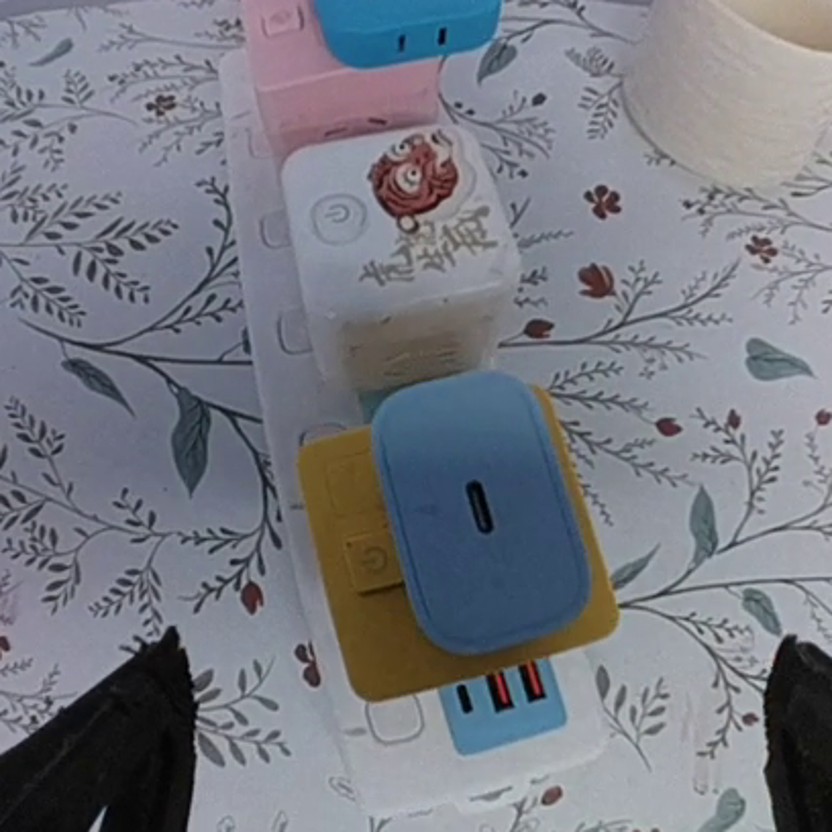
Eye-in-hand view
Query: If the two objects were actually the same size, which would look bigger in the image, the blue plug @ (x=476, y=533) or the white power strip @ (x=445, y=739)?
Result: the blue plug
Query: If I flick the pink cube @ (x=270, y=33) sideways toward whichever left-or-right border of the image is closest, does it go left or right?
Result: left
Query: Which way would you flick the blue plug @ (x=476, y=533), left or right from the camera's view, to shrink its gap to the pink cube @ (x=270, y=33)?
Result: left
